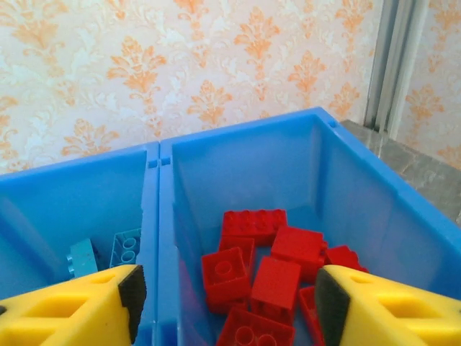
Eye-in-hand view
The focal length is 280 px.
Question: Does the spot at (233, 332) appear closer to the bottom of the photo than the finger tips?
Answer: yes

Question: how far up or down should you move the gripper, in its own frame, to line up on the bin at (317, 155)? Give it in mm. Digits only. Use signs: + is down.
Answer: 29

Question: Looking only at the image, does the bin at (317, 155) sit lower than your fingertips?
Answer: no

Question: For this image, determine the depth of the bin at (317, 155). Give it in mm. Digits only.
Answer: 268

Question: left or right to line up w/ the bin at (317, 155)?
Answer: right

